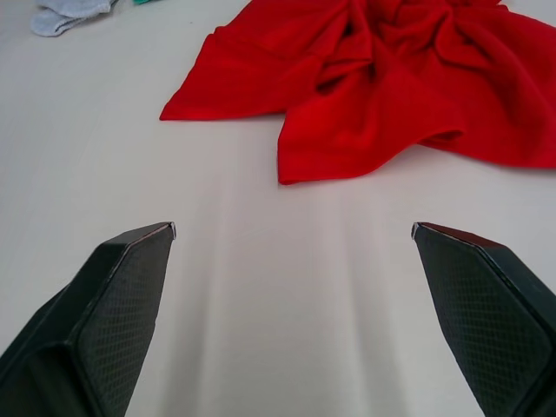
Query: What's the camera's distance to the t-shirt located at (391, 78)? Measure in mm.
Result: 219 millimeters
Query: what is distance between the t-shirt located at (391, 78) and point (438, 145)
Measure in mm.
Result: 53 millimeters
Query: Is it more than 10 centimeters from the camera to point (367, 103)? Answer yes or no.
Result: Yes
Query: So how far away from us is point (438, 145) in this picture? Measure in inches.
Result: 8.3 inches
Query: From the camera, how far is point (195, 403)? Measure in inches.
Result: 5.9 inches
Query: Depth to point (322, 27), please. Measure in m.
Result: 0.281 meters
